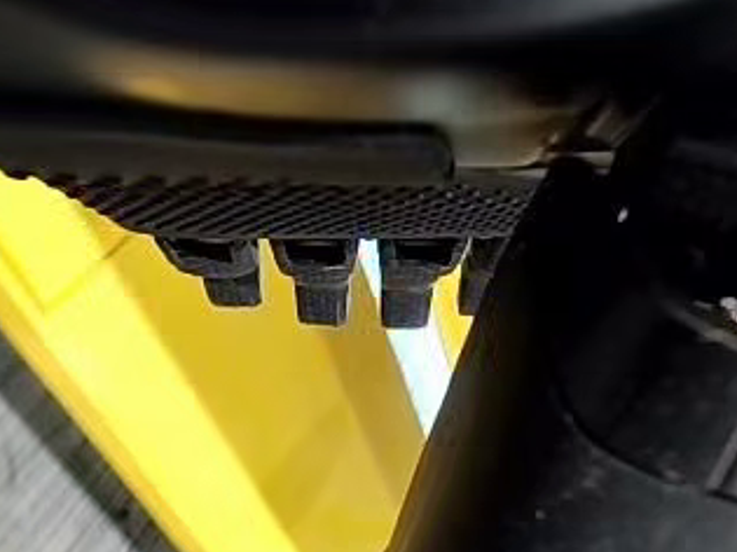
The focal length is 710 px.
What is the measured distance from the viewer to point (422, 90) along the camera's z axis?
0.054 metres

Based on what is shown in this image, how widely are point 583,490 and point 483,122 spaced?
3.0 centimetres

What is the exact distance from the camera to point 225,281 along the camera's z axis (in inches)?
5.72

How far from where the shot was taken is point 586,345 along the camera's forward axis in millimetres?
53

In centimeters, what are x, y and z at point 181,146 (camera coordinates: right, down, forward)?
(-1.6, -1.1, 6.1)

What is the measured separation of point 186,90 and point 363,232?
0.047 meters

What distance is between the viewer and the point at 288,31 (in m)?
0.051

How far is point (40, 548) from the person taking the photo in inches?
32.51

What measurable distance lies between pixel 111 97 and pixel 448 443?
0.041 meters

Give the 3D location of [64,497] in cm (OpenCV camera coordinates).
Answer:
(-37.7, 27.5, 86.2)

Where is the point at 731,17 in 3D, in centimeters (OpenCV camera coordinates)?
(2.4, -1.7, 4.8)

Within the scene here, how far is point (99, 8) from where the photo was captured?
50 millimetres

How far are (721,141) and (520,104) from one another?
1.5cm

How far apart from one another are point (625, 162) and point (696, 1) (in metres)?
0.013

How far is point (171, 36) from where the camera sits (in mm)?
52

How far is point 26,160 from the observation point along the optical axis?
0.064 meters

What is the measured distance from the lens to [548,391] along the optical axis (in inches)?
2.17
